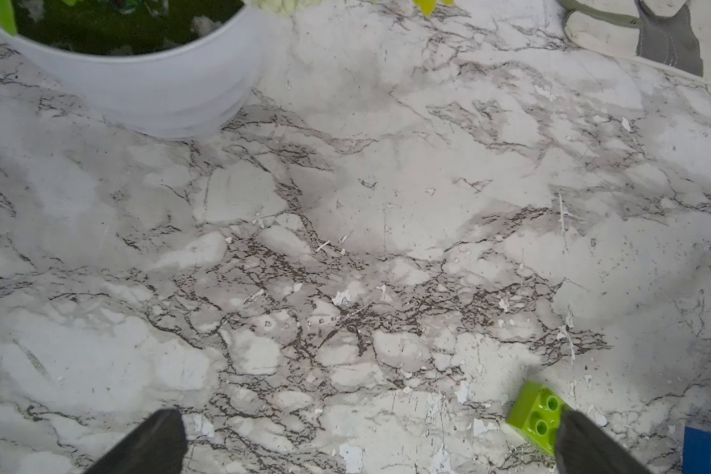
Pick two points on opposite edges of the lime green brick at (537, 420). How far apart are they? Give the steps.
Physical span ≈ 3.1 cm
Edges: (529, 439), (551, 391)
Span in the image = √((551 − 529)² + (439 − 391)²) = 53 px
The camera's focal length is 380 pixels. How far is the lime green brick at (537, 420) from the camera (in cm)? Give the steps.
Distance from the camera = focal length × physical span / span in the image = 380 × 3.1 / 53 = 22.2 cm
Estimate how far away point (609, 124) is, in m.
0.336
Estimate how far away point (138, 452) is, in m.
0.081
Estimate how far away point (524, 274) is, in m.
0.285
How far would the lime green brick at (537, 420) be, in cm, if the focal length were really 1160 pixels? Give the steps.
Distance from the camera = focal length × physical span / span in the image = 1160 × 3.1 / 53 = 67.8 cm
